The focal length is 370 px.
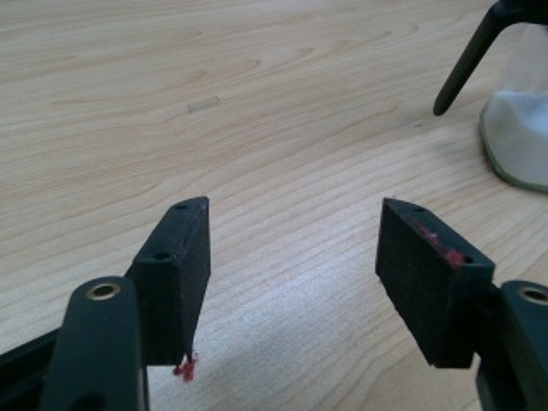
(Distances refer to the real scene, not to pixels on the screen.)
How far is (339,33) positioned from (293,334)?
0.896 ft

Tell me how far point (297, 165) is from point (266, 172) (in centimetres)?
1.7

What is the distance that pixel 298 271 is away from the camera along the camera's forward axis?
5.86 inches

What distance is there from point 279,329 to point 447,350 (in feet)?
0.222

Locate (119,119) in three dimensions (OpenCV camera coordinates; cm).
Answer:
(-8.9, -5.0, 20.9)

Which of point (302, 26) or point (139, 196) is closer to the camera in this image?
point (139, 196)

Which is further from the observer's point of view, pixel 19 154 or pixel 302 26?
pixel 302 26

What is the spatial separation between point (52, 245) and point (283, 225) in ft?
0.316

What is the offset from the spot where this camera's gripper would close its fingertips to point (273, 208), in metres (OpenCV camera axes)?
(-0.005, -0.006, 0.058)

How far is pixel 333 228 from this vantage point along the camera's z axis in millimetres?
166

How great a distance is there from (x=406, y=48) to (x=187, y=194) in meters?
0.234

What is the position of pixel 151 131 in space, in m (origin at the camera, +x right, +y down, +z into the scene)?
(-0.068, -0.041, 0.204)

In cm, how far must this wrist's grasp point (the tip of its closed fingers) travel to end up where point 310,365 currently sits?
4.7

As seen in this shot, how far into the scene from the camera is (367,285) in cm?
14.7

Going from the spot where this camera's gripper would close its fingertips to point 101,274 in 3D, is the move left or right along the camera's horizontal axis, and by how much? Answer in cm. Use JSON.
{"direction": "left", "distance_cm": 7.1}

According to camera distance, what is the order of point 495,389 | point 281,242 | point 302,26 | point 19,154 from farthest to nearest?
1. point 302,26
2. point 19,154
3. point 281,242
4. point 495,389

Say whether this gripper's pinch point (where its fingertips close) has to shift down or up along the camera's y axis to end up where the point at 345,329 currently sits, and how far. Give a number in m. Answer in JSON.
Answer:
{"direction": "down", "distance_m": 0.037}

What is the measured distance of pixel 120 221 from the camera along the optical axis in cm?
15.8

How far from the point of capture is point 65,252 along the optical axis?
0.478ft

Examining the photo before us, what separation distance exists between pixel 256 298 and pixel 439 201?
0.104 meters

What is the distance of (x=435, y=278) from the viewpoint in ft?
0.244

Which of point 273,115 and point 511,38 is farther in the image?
point 511,38

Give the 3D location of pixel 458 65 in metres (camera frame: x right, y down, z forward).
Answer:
(0.091, -0.069, 0.188)

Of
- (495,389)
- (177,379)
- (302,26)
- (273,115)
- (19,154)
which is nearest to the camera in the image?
(495,389)

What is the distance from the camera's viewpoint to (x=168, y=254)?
0.234 ft

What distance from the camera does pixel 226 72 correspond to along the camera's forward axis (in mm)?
256

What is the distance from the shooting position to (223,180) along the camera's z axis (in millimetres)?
181
